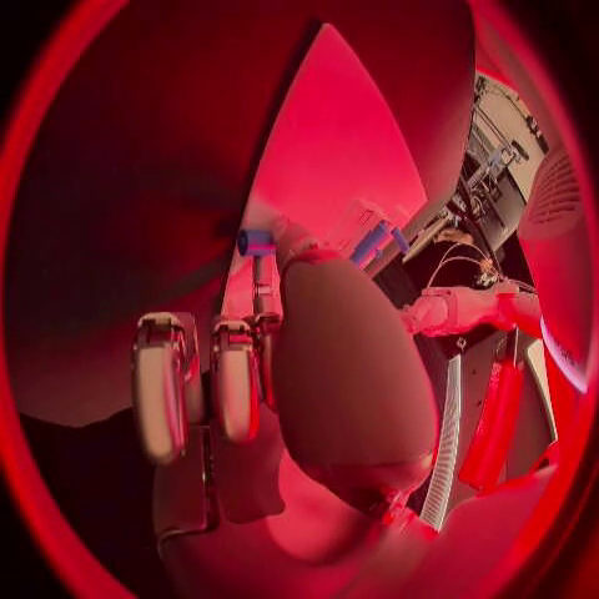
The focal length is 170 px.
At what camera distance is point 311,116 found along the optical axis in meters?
0.071

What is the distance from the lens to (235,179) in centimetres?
8.1

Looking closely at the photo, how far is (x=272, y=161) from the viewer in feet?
0.268

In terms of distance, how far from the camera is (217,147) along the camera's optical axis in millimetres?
63

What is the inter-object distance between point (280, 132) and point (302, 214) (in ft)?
0.196

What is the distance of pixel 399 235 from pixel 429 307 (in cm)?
22.1

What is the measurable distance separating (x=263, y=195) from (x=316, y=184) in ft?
0.131

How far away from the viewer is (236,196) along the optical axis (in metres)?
0.090

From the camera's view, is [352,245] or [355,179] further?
[352,245]

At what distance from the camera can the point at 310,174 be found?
0.330 ft

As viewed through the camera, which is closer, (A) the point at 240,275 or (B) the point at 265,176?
(B) the point at 265,176

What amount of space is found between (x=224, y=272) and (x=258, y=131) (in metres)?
0.094

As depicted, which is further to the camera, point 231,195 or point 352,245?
point 352,245

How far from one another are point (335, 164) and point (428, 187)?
27.1 centimetres

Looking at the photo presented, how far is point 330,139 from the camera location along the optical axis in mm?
86

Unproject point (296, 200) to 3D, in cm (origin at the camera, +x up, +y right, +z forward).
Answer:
(5.6, 0.0, 11.3)

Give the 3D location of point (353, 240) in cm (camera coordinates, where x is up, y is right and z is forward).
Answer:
(5.6, 6.9, 19.0)

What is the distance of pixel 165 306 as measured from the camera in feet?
0.387

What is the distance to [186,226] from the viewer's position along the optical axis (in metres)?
0.084

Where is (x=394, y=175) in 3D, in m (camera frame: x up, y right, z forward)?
(0.110, 0.111, 0.150)

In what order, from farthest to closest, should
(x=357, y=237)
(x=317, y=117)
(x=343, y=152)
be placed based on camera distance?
(x=357, y=237)
(x=343, y=152)
(x=317, y=117)

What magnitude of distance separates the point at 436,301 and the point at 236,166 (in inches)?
19.56

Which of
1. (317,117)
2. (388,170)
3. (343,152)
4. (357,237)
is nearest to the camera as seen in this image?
(317,117)
